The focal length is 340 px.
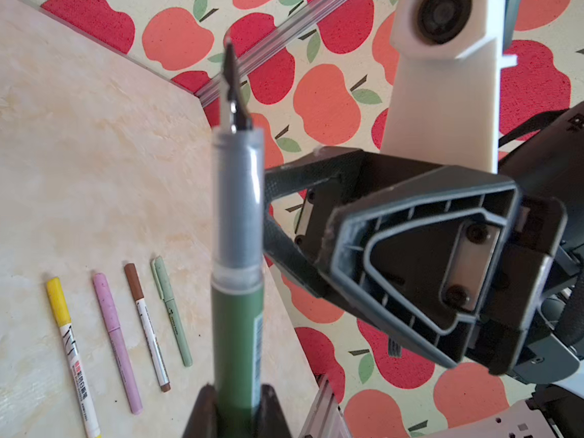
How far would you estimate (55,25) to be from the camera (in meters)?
0.444

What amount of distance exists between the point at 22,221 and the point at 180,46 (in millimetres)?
548

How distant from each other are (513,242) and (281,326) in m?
0.630

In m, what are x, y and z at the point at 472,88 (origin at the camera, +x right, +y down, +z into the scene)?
(0.074, -0.052, 0.157)

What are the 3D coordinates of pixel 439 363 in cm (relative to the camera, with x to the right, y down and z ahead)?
(4.9, 4.7, 13.2)

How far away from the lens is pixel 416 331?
0.412ft

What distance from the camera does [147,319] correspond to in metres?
0.383

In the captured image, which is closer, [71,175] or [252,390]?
[252,390]

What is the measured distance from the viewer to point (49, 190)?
332 mm

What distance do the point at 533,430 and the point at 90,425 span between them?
459 mm

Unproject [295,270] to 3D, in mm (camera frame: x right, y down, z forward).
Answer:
(0, 20, 147)

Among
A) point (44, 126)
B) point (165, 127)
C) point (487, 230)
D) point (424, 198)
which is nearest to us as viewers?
point (424, 198)

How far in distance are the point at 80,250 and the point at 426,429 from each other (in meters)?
0.780

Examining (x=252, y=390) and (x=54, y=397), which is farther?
(x=54, y=397)

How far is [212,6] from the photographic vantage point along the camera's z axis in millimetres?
661

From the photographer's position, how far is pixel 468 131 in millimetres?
163

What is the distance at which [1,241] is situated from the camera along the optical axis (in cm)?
26.7

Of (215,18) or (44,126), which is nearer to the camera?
(44,126)

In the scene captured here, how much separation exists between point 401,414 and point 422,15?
83.1cm

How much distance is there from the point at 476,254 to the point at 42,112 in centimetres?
44.9

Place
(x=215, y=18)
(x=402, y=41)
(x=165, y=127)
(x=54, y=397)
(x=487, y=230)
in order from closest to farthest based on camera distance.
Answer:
1. (x=487, y=230)
2. (x=402, y=41)
3. (x=54, y=397)
4. (x=165, y=127)
5. (x=215, y=18)

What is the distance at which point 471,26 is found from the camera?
14.3 cm

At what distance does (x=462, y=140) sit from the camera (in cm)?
16.6
